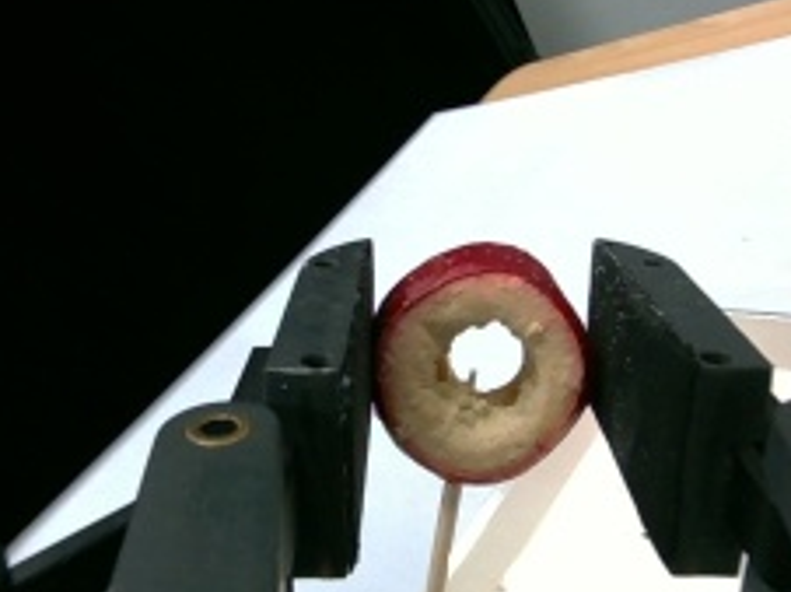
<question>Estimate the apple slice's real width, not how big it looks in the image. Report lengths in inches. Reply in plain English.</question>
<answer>About 0.9 inches across.</answer>
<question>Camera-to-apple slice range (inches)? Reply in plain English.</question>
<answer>I'd estimate 3.3 inches.</answer>
